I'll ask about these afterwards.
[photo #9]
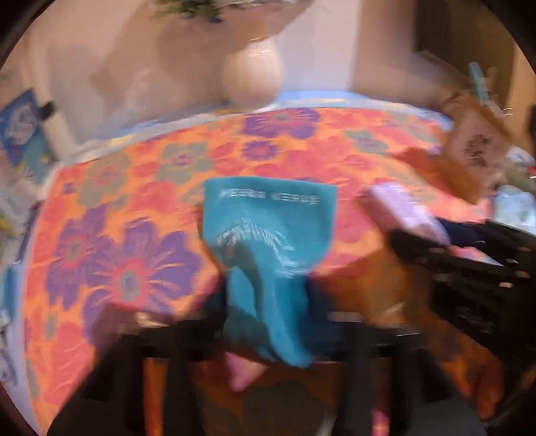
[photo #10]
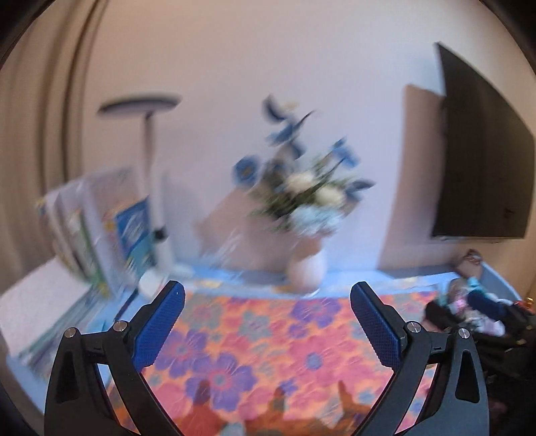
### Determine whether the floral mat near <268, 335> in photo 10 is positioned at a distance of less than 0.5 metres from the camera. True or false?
True

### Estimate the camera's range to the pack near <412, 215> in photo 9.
0.13 metres

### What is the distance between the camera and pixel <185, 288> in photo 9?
0.12 metres

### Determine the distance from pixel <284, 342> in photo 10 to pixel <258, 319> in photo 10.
0.08 metres

